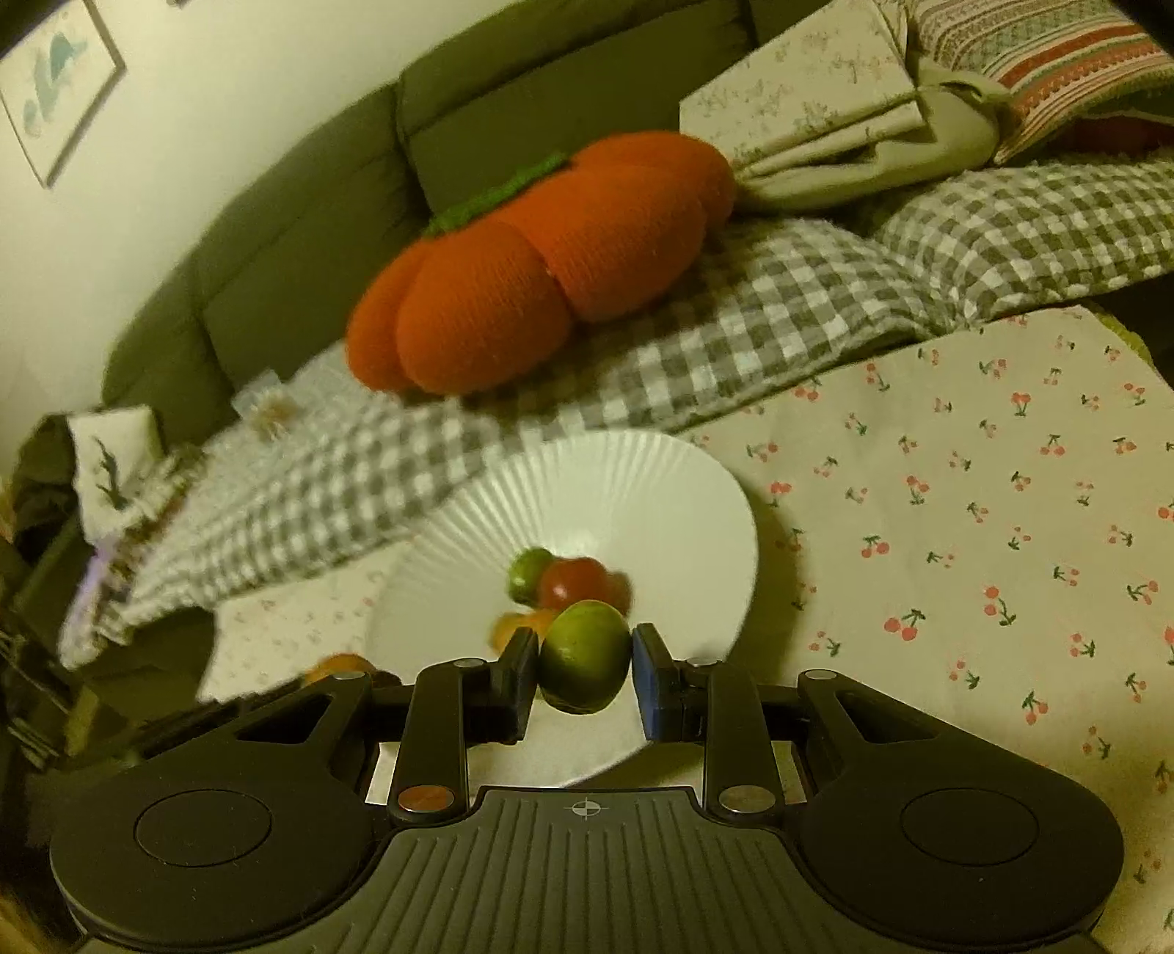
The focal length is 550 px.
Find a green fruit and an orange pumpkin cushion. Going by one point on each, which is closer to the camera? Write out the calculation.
Green fruit: at (585, 657), depth ≈ 12.4 cm
Orange pumpkin cushion: at (470, 306), depth ≈ 33.4 cm
Depths: 12.4 < 33.4
Closer: green fruit
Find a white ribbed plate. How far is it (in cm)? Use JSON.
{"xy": [642, 501], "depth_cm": 28.9}
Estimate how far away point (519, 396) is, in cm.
39.0
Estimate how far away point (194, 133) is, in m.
0.788
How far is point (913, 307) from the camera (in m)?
0.280
